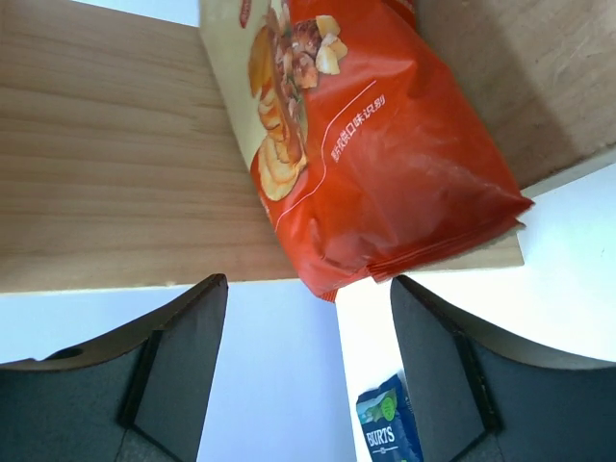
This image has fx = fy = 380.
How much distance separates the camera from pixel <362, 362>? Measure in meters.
Roughly 0.626 m.
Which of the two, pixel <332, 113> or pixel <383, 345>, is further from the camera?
Pixel <383, 345>.
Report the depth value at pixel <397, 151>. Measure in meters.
Roughly 0.136 m.
